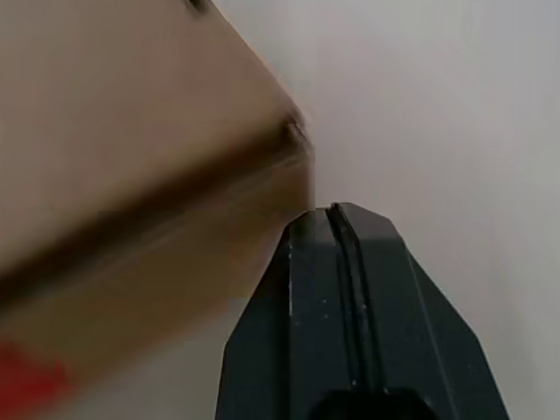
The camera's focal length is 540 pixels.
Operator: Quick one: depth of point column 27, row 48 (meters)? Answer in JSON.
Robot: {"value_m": 0.087}
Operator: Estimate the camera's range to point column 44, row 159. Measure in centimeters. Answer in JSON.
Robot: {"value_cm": 7.7}
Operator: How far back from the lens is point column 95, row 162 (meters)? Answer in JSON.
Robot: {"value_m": 0.076}
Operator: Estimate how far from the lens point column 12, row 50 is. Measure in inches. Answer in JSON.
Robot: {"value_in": 3.4}
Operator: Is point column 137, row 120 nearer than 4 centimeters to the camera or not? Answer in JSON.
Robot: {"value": false}
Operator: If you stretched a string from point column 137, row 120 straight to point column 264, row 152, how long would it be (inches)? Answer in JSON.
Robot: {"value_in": 0.7}
